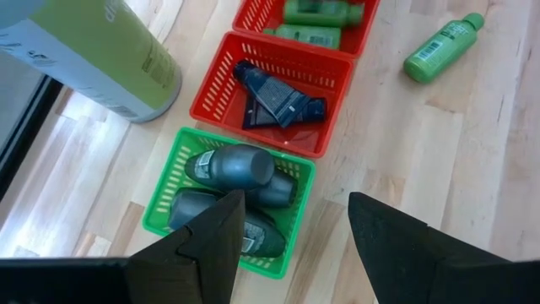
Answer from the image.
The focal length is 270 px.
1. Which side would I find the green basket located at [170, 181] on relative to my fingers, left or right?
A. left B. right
A
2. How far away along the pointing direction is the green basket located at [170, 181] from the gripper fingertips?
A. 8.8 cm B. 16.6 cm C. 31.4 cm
B
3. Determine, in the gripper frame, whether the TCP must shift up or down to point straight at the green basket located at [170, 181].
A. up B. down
B
